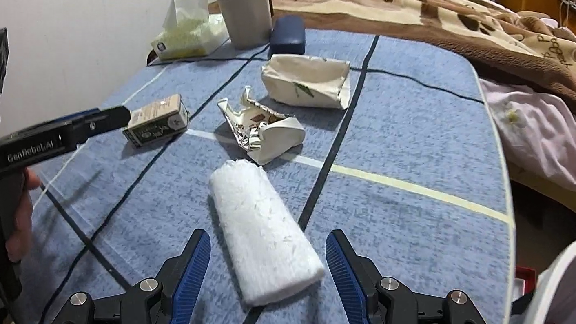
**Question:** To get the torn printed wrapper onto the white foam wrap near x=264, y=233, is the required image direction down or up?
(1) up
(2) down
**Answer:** 2

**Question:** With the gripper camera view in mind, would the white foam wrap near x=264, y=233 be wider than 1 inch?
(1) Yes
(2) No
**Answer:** 1

